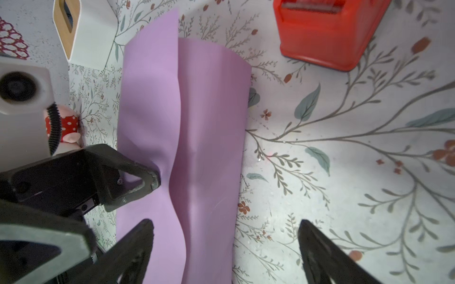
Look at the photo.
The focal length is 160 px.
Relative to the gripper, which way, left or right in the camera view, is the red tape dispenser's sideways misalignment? right
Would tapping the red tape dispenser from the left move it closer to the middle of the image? no
